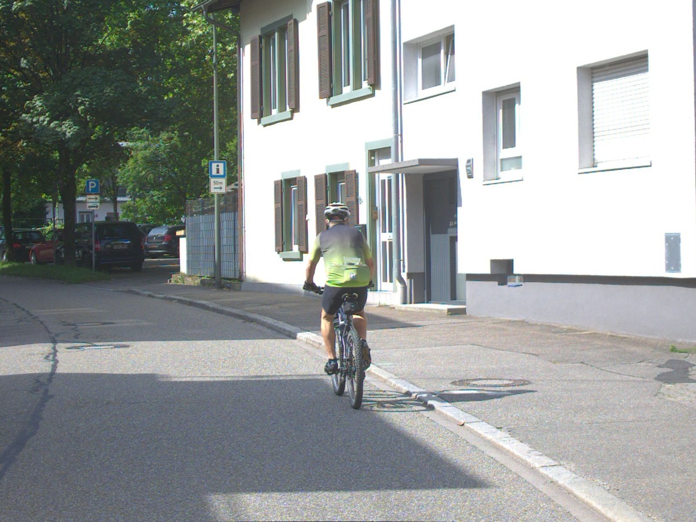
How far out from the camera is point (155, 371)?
1619cm

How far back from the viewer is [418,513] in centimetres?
819

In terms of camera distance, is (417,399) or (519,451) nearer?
(519,451)

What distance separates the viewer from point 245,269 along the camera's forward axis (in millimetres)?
36298

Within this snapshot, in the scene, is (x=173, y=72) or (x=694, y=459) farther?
(x=173, y=72)

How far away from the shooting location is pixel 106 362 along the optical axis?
56.8 feet

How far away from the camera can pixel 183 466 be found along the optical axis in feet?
32.2

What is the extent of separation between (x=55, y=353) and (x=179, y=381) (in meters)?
3.90

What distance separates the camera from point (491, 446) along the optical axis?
10.7 m

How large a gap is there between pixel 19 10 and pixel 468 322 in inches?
1012

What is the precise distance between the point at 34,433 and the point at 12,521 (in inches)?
143

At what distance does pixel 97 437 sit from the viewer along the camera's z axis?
36.4 feet

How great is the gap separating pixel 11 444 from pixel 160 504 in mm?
2720

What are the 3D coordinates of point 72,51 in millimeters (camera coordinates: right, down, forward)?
(-9046, -6843, 48826)

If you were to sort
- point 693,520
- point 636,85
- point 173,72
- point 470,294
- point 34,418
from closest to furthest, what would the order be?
point 693,520, point 34,418, point 636,85, point 470,294, point 173,72

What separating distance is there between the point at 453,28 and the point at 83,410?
1282 cm

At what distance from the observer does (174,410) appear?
12.7 metres

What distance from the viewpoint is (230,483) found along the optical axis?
9139 millimetres

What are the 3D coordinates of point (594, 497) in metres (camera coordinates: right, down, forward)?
(1.39, 1.33, 8.43)

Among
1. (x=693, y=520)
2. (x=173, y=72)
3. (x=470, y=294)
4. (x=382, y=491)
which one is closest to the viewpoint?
(x=693, y=520)

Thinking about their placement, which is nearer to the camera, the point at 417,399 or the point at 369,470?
the point at 369,470

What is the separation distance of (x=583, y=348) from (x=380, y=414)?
18.4ft

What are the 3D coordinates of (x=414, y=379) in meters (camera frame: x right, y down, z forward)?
(0.67, 1.20, 15.10)
